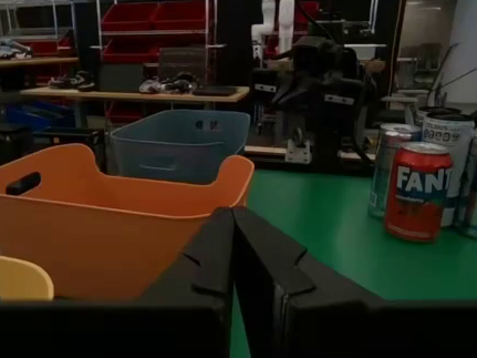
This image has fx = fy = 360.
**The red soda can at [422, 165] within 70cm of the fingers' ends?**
yes

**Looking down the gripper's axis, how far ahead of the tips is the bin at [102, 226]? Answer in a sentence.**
Moving straight along its axis, the tool tip reaches the level of the bin at [102, 226] after 0.183m.

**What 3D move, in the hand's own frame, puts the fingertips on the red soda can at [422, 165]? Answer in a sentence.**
The fingertips will meet the red soda can at [422, 165] after a gripper-frame move of 0.269m right, 0.099m down and 0.316m forward.

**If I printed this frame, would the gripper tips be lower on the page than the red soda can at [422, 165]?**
Yes.

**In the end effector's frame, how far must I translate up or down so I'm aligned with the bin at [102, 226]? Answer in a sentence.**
The gripper's vertical error to the bin at [102, 226], expressed in its own frame, is 0.107m down.

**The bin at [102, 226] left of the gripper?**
yes

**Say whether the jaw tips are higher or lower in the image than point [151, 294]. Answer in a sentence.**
In the image, the jaw tips appear higher than point [151, 294].

